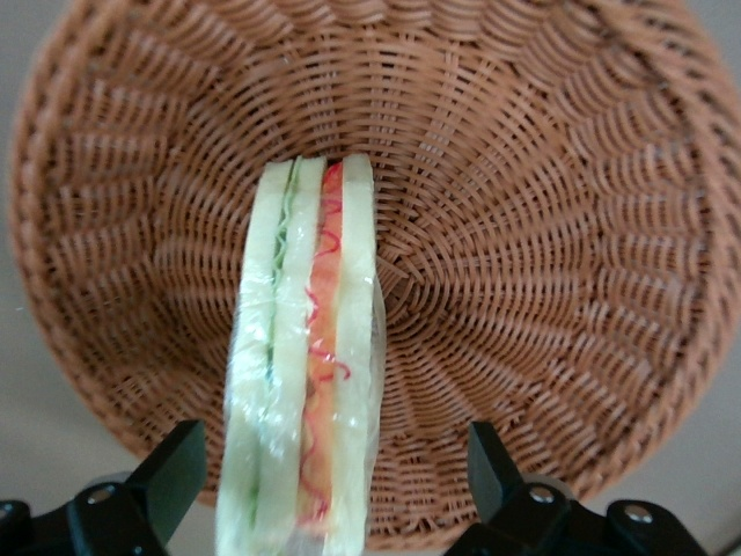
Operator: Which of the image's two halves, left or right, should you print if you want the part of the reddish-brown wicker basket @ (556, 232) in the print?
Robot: right
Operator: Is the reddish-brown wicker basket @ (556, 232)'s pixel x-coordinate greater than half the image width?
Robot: yes
